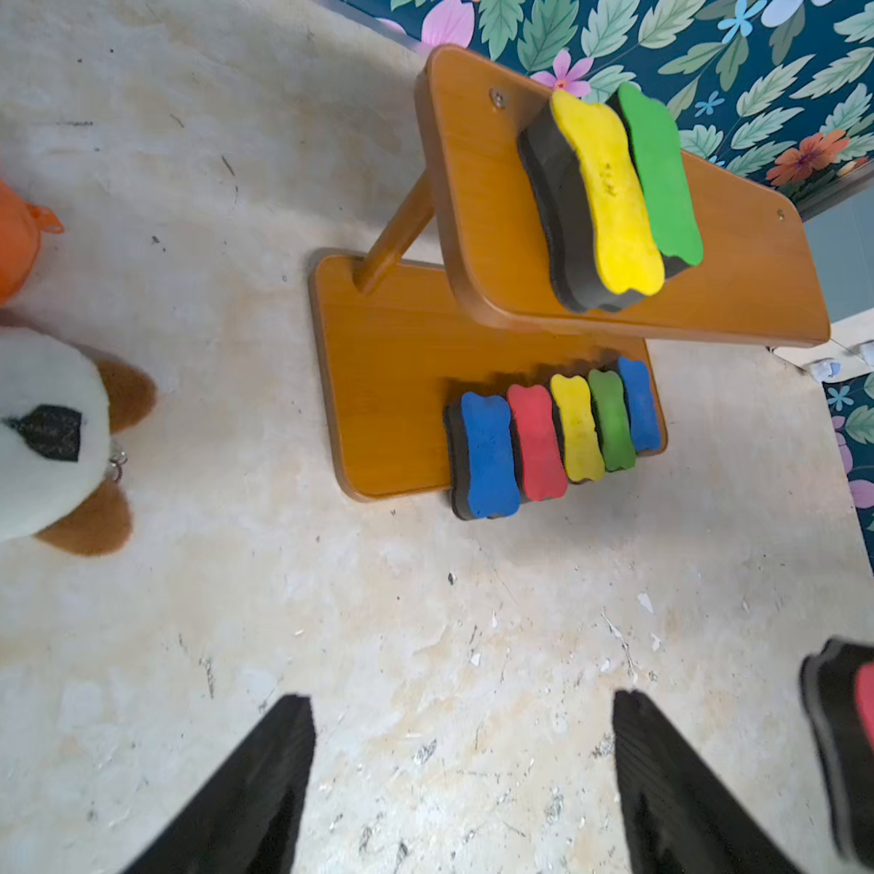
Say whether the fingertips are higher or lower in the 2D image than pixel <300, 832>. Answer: The fingertips are higher in the 2D image.
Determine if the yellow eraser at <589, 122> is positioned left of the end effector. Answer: nope
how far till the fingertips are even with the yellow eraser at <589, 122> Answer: The axial distance from the jaws to the yellow eraser at <589, 122> is 0.14 meters.
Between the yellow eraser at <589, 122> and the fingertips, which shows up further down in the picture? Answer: In the picture, the fingertips appear further down.
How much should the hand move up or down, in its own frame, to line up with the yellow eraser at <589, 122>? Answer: From the hand camera's perspective, the yellow eraser at <589, 122> is offset from the gripper centerline by 0.10 meters up.
